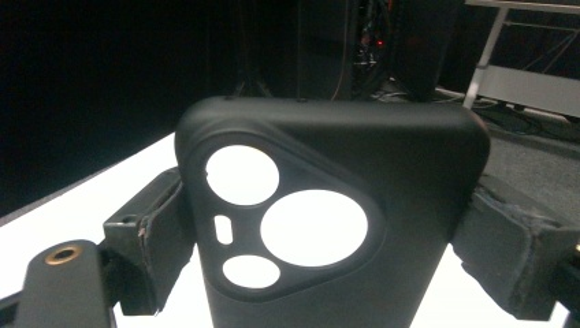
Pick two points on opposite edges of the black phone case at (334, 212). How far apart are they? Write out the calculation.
Actual span ≈ 7.3 cm
Endpoints: (193, 212), (461, 212)
Span in the image = 461 - 193 = 268 px
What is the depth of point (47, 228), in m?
0.39
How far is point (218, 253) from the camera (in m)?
0.09
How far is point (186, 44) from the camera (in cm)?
127.7
